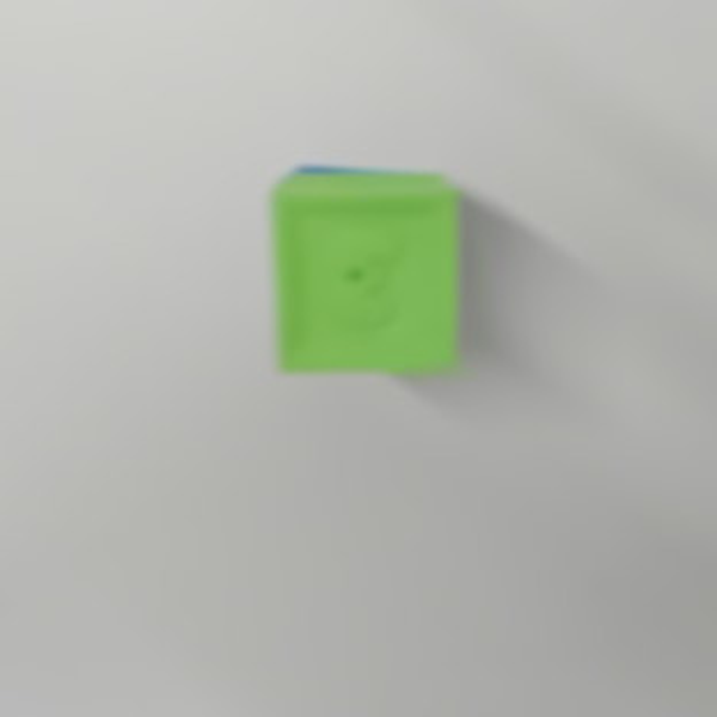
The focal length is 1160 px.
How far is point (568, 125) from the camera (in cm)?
42.8
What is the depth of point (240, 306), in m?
0.45
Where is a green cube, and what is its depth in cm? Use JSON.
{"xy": [364, 242], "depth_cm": 34.0}
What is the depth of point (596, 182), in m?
0.43
